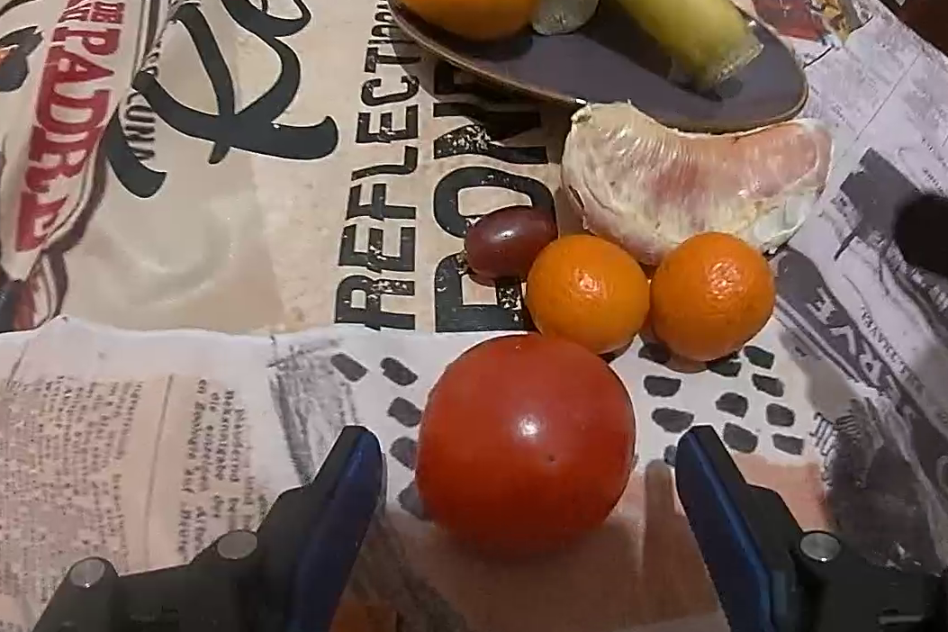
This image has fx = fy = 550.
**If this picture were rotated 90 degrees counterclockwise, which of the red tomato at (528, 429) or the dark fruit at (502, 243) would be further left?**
The dark fruit.

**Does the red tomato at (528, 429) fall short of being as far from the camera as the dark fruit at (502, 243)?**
Yes.

